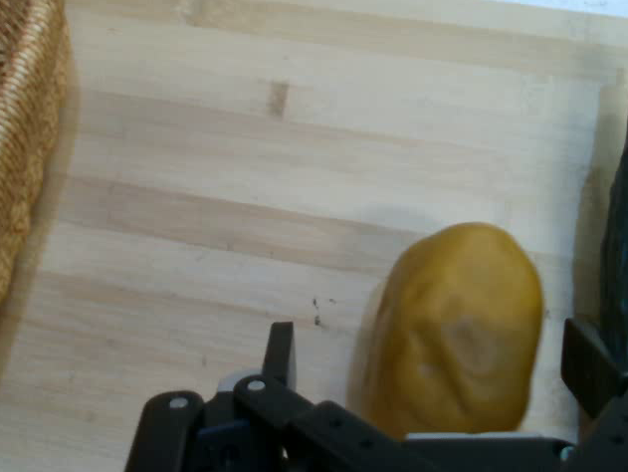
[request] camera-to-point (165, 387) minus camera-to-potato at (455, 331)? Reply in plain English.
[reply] Compared with the potato at (455, 331), point (165, 387) is farther from the lens by 53 mm.
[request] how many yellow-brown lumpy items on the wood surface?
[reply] Just one.
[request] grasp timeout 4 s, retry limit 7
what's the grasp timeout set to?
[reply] 4 s
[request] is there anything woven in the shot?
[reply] Yes, there's a woven basket at the left edge.
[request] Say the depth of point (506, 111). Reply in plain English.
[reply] The depth of point (506, 111) is 285 mm.
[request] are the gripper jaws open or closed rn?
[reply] The gripper jaws are open.
